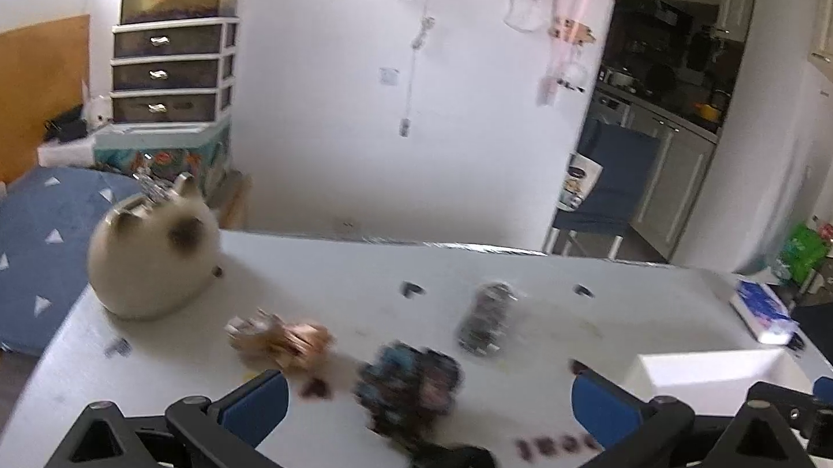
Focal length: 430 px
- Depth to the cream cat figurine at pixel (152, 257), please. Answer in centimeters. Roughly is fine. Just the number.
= 38
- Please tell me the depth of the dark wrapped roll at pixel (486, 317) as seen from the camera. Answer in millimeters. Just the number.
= 495
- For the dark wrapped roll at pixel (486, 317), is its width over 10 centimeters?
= Nope
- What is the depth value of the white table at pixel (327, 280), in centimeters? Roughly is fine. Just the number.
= 53
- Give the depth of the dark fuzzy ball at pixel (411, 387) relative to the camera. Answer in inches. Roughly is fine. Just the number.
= 14
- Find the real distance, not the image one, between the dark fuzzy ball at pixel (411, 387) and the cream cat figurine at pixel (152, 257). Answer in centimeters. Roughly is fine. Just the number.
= 30
